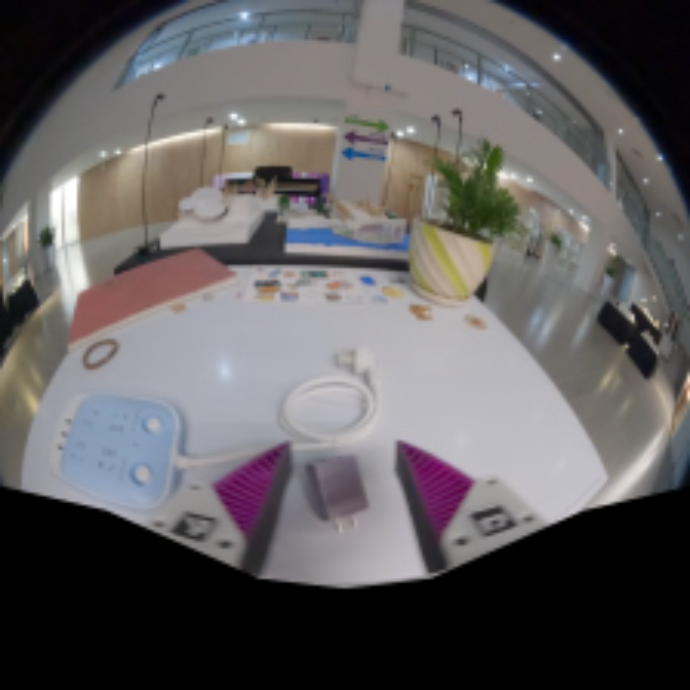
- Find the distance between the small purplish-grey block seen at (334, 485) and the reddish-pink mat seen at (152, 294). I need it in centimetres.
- 47.7 centimeters
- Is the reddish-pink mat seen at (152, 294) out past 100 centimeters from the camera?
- Nope
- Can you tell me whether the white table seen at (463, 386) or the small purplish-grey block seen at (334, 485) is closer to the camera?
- The small purplish-grey block
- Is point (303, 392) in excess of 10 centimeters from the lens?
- Yep
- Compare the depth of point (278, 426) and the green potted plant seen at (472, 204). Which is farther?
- The green potted plant seen at (472, 204)
